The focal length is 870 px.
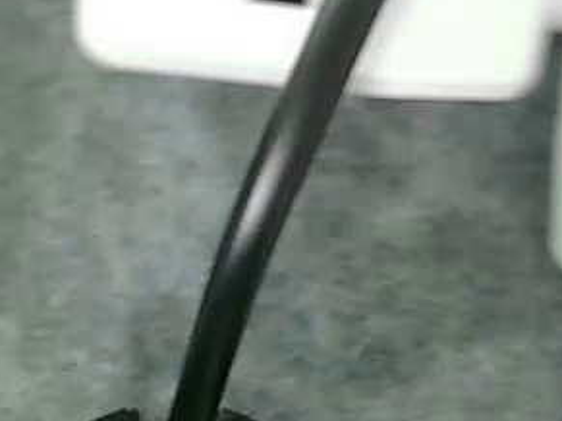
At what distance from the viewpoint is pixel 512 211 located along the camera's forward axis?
0.120m

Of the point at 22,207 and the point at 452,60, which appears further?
the point at 22,207

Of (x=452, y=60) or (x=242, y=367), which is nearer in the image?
(x=452, y=60)

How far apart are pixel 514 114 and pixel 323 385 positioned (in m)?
0.045

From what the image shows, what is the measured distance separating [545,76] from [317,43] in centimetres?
4.0

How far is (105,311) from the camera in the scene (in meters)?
0.124

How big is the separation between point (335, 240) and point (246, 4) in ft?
0.130

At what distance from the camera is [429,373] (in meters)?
0.124

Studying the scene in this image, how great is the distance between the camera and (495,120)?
0.119 metres

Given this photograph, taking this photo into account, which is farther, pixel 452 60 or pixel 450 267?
pixel 450 267

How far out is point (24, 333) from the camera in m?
0.125

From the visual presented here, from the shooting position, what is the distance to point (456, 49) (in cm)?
9.4

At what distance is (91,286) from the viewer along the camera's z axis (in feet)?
0.405

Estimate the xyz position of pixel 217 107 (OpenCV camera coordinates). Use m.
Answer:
(-0.009, -0.014, 0.119)

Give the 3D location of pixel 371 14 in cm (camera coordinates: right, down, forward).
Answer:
(0.9, -2.0, 9.2)

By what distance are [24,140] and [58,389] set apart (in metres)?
0.037

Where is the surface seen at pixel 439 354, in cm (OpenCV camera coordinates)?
(2.3, 2.0, 12.4)

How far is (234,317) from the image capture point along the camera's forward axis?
10.0 centimetres

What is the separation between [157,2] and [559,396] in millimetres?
78

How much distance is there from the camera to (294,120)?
0.094m

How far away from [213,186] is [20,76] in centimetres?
3.0
